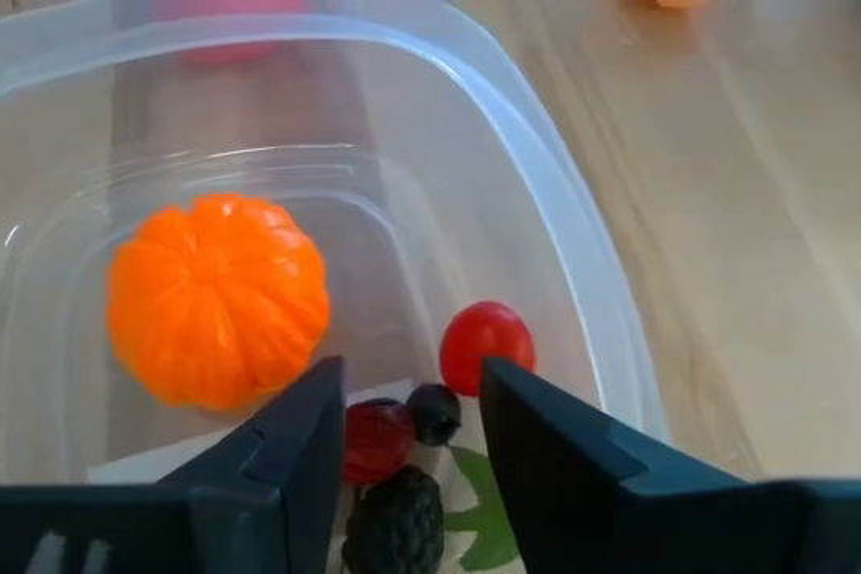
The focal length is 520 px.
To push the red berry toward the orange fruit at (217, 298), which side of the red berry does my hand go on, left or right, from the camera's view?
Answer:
right
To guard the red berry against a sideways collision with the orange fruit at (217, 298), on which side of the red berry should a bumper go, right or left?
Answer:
left
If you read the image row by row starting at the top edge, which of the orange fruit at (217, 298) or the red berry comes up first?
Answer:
the orange fruit
